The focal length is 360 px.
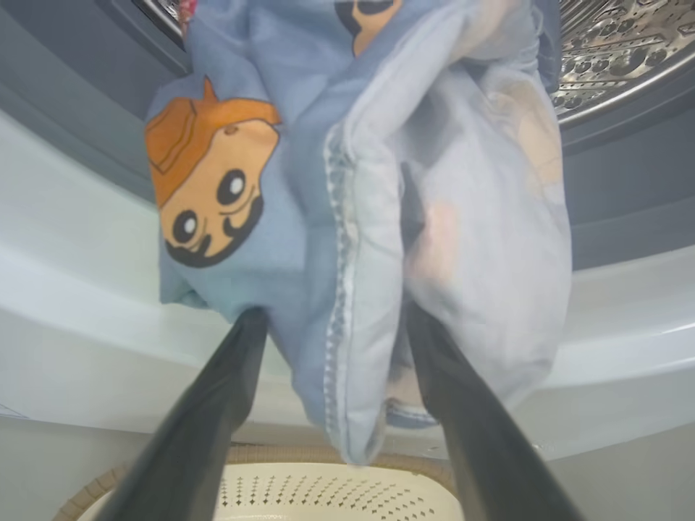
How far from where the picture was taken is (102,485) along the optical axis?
213 mm

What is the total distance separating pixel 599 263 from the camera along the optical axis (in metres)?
0.140

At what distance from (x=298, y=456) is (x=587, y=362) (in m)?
0.194

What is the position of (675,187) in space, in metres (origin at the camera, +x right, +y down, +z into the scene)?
(0.124, -0.027, 0.128)

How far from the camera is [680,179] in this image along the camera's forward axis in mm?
128

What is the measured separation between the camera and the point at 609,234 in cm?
13.8

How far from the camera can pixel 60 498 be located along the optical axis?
0.963ft

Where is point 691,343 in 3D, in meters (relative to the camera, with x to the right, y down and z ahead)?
(0.163, 0.039, 0.161)

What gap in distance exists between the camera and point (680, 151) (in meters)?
0.132

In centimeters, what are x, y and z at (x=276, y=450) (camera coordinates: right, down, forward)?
(-5.0, 13.6, 25.3)

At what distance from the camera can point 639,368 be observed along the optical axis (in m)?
0.175

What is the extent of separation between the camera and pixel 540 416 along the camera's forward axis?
23.9cm

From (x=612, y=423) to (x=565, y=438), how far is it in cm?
4.9

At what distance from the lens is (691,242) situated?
4.78 inches
